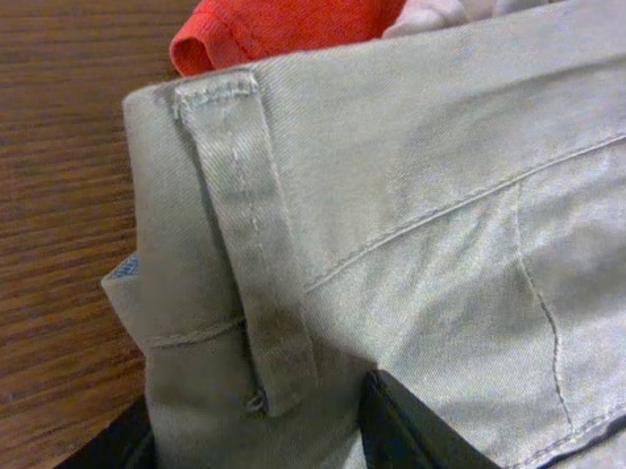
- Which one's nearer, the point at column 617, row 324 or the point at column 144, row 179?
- The point at column 144, row 179.
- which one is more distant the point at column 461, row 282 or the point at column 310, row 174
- The point at column 461, row 282.
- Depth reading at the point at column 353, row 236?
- 8.2 cm.
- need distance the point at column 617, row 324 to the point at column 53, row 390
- 15.5 cm.
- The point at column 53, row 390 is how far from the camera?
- 9.2 cm.
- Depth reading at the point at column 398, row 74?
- 8.5 cm.
